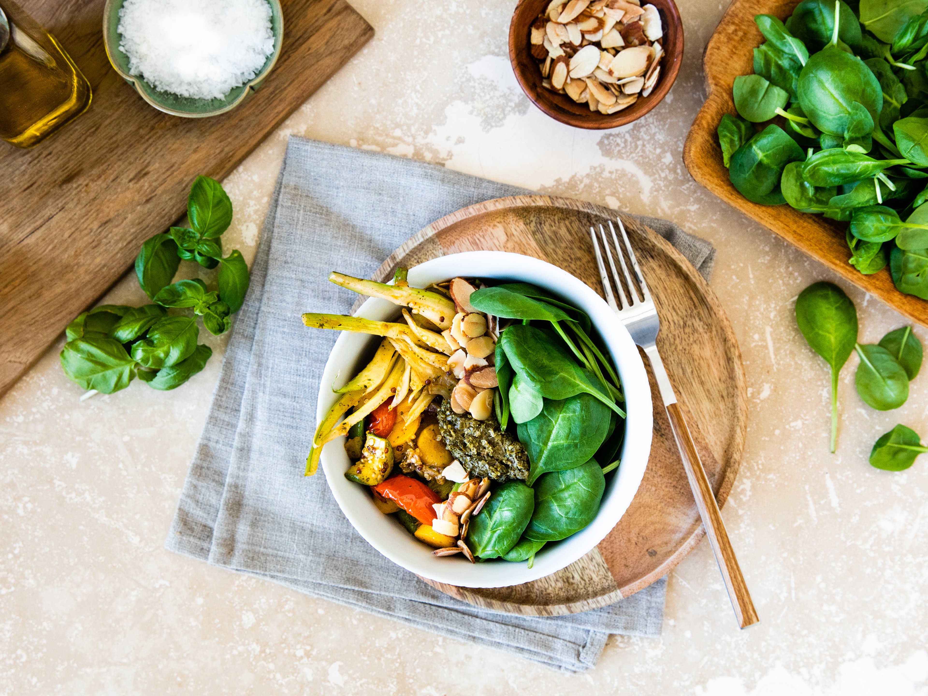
In this photo, of the white ceramic bowl near (x=614, y=485) and the gray linen napkin, the more distant one is the gray linen napkin.
The direct distance between the round wooden plate near (x=683, y=359) and the silver fork near (x=690, y=456) works out to 0.05m.
The estimated depth of the silver fork from the camera is 0.39m.
The basil sprig is at a depth of 0.42m.
The photo places the round wooden plate at a depth of 0.41m.
The white ceramic bowl near (x=614, y=485) lies at a distance from the roasted red bell pepper near (x=410, y=496) of about 0.09m.
With the roasted red bell pepper near (x=410, y=496) set to zero depth, pixel (x=207, y=585) sits at 0.09m.
